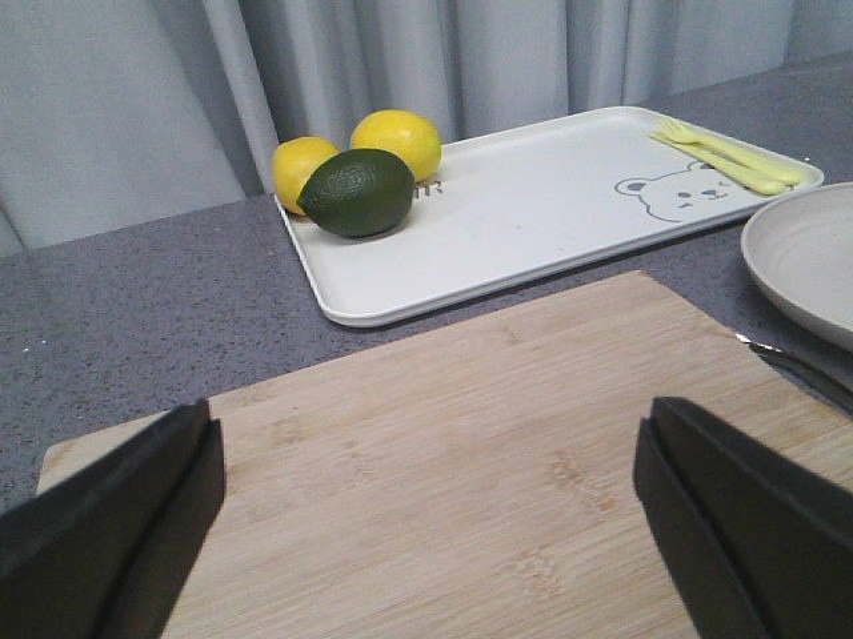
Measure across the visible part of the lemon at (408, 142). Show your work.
Actual size ≈ 7.4 cm
Opposite edges: (364, 119), (439, 159)
Size in pixels = √((439 - 364)² + (159 - 119)²) = 85 px
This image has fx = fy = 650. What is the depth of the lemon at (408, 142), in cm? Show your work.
Depth = focal length × actual size / size in pixels = 650 × 7.4 / 85 = 56.6 cm
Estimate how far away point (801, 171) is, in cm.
49.1
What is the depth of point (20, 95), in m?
0.52
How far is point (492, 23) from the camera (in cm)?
65.0
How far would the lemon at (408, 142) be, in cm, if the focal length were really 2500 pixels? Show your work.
Depth = focal length × actual size / size in pixels = 2500 × 7.4 / 85 = 217.6 cm
